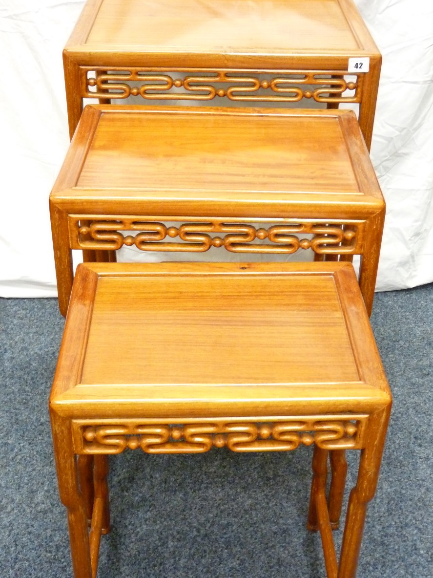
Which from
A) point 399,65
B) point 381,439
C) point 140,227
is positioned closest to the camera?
point 381,439

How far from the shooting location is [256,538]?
1.25m

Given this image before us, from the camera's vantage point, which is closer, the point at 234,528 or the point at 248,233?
the point at 248,233

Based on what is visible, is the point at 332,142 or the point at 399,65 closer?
the point at 332,142

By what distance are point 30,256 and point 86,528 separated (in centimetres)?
99

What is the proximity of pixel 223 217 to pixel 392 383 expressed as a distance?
736 mm

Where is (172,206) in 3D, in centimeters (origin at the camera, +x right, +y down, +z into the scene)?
(-6, -12, 102)

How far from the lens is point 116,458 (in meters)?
1.41

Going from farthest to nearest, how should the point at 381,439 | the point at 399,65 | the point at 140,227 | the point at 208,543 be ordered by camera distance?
1. the point at 399,65
2. the point at 208,543
3. the point at 140,227
4. the point at 381,439

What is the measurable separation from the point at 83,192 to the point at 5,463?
64 centimetres

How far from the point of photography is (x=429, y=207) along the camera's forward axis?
1.75m

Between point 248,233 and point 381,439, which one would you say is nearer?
point 381,439

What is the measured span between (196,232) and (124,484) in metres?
0.56

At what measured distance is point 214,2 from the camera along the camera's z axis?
1.41 meters

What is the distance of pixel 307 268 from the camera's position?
40.1 inches

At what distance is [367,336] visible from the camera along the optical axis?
35.3 inches

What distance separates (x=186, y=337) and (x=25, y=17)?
0.94 m

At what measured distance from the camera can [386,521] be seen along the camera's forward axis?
4.19ft

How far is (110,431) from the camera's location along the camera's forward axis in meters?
0.82

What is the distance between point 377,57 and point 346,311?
0.50 meters

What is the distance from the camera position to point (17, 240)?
1.78m

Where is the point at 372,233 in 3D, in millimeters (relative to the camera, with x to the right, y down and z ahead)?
(225, -79, 1032)

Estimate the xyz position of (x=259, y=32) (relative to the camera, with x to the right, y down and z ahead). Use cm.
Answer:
(8, -46, 129)
